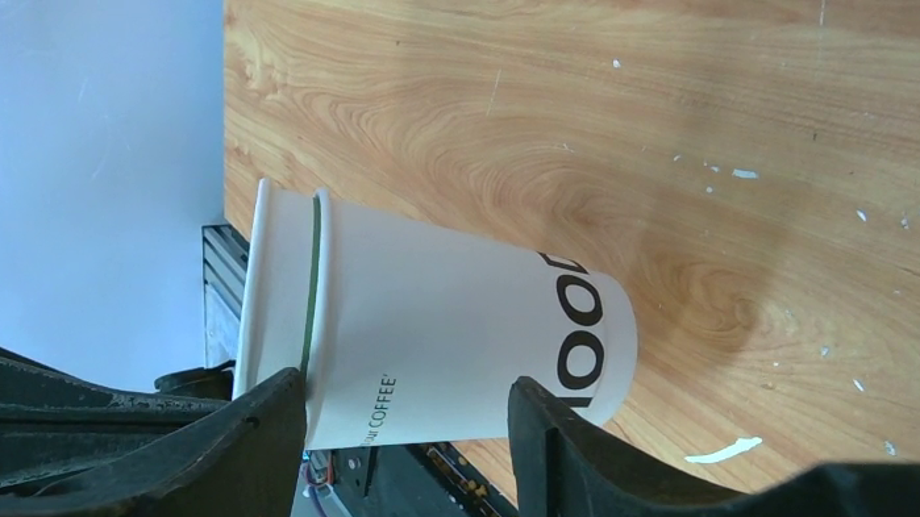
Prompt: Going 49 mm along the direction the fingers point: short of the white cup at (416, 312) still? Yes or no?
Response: No

